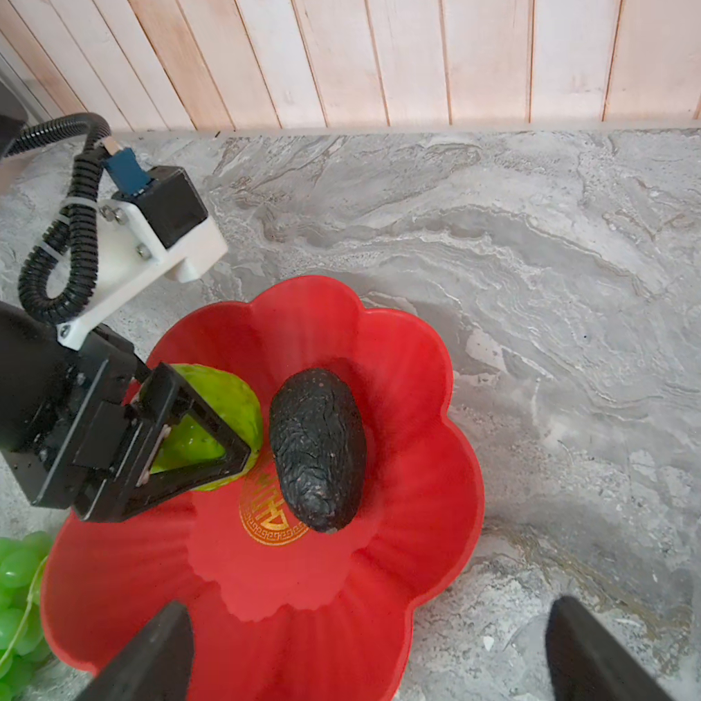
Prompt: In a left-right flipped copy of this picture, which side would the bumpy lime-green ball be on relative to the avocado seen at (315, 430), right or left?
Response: right

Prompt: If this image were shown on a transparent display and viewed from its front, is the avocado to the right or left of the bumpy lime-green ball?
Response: right

